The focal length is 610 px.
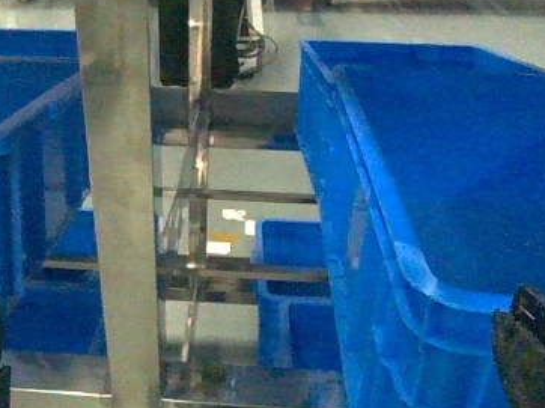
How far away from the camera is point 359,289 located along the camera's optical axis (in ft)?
1.445

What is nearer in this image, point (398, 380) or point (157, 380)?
point (398, 380)

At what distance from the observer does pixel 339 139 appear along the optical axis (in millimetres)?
556

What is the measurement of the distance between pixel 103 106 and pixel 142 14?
0.057 m

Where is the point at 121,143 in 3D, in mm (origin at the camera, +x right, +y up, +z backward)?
(-85, 34, -337)

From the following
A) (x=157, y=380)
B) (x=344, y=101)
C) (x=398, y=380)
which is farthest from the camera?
(x=344, y=101)

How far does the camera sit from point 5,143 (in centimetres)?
43.7

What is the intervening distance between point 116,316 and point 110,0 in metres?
0.215

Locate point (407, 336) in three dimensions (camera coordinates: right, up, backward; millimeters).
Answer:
(70, -69, -336)

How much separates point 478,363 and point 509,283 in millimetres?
332

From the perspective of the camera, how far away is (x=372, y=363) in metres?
0.392

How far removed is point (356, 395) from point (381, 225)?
124 mm

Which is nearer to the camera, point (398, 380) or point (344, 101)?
point (398, 380)

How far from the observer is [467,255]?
25.90 inches

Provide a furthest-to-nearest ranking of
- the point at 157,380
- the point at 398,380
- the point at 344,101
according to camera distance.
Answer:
the point at 344,101 → the point at 157,380 → the point at 398,380

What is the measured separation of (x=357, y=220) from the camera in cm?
46.5

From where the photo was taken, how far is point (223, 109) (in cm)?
117.7

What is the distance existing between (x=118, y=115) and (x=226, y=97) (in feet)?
2.814

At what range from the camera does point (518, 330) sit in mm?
104

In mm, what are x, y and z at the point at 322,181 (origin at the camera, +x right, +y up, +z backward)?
(51, 24, -645)

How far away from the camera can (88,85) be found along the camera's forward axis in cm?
31.7

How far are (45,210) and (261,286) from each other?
566 mm
